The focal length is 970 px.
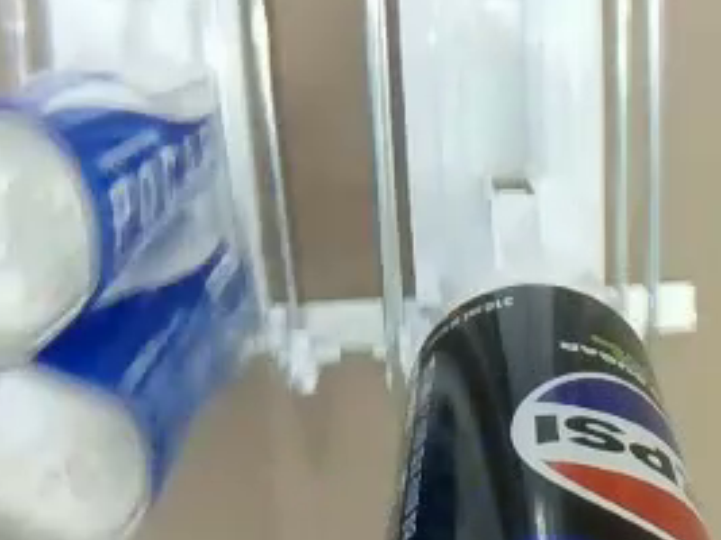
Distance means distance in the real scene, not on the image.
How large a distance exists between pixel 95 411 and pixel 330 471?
0.17m

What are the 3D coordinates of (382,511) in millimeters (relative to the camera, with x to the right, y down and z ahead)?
(7, 92, 366)

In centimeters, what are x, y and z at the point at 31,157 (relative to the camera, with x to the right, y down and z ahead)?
(-6.7, -2.3, 18.9)

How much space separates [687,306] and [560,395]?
202 millimetres

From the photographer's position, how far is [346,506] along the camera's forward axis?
0.37 m

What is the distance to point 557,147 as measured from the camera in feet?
1.03

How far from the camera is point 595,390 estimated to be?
14.8 cm

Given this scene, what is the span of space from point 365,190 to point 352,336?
0.05 meters

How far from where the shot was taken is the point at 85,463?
21.0cm

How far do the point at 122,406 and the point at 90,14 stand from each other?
160 mm

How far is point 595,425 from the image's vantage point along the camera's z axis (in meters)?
0.14

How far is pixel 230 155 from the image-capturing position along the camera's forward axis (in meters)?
0.32

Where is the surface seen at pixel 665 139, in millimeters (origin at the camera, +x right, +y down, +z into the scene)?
(102, -45, 317)

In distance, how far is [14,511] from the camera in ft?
0.70

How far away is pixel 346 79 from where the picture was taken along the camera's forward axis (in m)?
0.32

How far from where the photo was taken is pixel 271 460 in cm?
36.2

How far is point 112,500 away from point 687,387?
0.721 ft

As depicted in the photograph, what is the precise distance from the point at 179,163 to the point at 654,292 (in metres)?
0.17
